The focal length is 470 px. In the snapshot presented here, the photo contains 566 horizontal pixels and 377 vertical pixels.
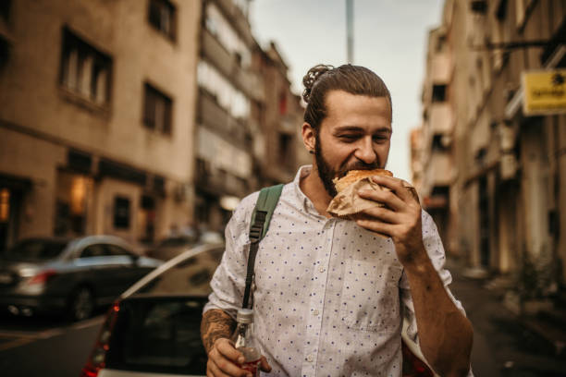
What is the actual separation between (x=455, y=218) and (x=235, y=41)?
18.7 metres

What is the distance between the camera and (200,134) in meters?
24.8

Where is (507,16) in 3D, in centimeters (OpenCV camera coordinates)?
(682, -525, 1440)

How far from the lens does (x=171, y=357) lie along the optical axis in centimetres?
323

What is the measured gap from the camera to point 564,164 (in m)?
8.72

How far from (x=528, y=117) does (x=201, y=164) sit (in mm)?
16823

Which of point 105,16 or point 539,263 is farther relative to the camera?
point 105,16

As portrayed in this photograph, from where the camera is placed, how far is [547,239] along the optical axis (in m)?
11.3

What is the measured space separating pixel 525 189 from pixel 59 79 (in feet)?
45.8

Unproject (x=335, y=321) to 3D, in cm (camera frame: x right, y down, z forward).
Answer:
(19, 48, 172)

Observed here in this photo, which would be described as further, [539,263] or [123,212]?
[123,212]

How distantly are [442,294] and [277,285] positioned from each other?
62cm

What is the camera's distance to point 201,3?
2502 centimetres

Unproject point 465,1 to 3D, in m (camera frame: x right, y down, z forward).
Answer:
(8.98, -9.20, 23.27)

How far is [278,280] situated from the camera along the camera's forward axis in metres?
1.83

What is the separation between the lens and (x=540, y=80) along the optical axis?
25.4 ft

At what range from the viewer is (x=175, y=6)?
22578 mm

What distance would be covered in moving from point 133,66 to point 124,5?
7.43ft

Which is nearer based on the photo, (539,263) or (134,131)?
(539,263)

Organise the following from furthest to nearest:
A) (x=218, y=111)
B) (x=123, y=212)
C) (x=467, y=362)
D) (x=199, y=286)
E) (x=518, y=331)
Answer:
1. (x=218, y=111)
2. (x=123, y=212)
3. (x=518, y=331)
4. (x=199, y=286)
5. (x=467, y=362)

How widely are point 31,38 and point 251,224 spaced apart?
14.1 meters

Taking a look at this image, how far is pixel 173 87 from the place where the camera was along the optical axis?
72.3 ft

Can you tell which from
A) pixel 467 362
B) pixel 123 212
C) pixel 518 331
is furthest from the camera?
pixel 123 212
